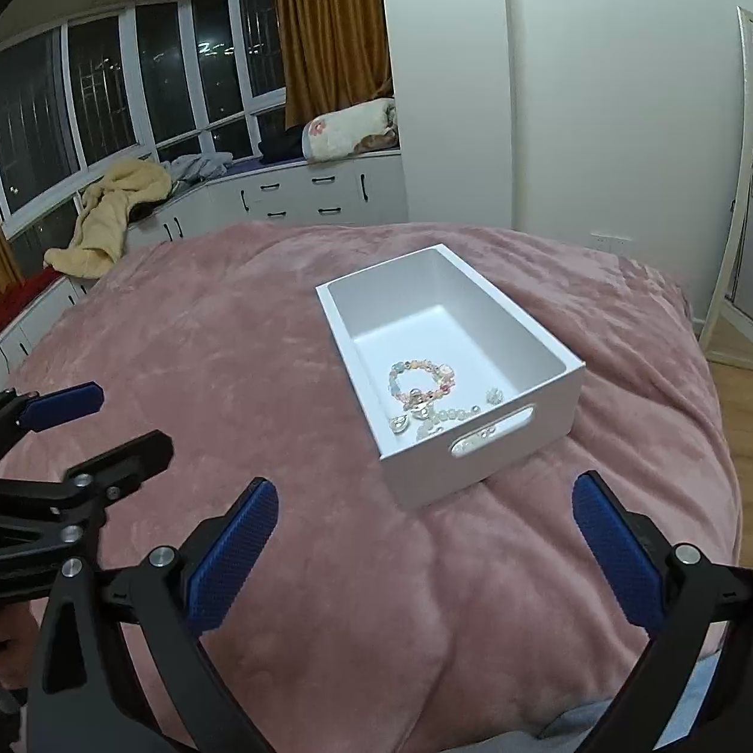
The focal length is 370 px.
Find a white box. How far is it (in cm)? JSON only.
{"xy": [425, 303], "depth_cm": 53.9}
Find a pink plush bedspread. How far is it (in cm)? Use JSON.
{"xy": [374, 629], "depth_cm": 23.8}
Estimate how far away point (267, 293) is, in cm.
62.8
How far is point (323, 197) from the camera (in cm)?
165.0
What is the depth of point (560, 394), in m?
0.307
